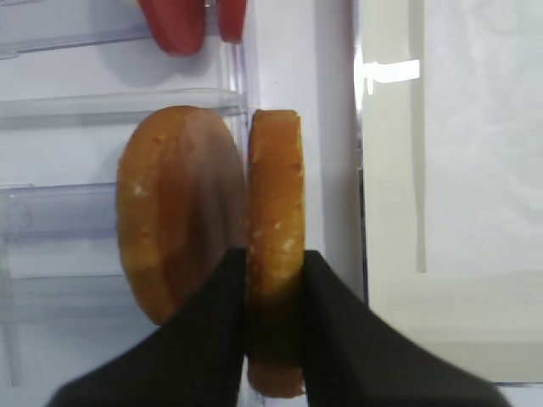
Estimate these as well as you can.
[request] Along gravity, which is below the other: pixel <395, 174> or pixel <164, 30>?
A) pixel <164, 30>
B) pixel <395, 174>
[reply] B
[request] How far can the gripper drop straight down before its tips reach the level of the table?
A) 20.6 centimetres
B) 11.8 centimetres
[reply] B
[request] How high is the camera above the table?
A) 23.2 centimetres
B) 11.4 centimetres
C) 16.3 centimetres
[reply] A
